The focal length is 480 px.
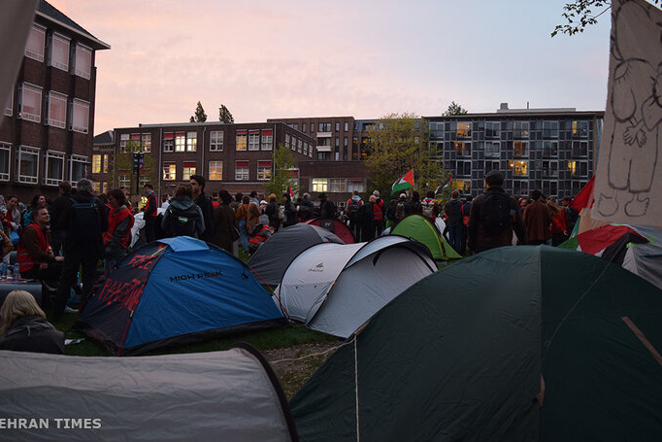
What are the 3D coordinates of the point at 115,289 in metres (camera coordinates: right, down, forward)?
(-2.77, 0.88, 6.13)

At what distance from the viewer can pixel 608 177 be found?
269 cm

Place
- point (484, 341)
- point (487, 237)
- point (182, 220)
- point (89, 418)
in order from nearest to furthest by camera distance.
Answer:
point (89, 418) → point (484, 341) → point (487, 237) → point (182, 220)

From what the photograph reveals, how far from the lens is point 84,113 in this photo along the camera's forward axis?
98.2 ft

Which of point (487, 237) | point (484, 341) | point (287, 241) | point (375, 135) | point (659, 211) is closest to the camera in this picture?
point (659, 211)

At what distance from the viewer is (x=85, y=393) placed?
1932 millimetres

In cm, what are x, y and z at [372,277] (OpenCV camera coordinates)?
(55, 75, 640)

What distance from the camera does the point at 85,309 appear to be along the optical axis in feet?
21.2

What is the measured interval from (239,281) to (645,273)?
4.88 meters

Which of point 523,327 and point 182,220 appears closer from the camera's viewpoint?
point 523,327

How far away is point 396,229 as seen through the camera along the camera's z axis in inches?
520

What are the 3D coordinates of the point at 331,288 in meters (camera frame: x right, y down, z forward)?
(0.01, 0.93, 6.66)

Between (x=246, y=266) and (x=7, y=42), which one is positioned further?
(x=246, y=266)

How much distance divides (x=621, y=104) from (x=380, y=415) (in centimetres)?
237

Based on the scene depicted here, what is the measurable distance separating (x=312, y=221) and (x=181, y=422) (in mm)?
10854

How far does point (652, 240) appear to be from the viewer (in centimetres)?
584

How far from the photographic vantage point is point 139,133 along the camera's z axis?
193ft

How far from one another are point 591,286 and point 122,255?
708 cm

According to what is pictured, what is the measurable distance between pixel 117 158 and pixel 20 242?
40.9 metres

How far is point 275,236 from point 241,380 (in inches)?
316

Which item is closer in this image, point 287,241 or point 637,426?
point 637,426

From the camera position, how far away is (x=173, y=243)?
243 inches

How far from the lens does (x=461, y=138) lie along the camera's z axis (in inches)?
2430
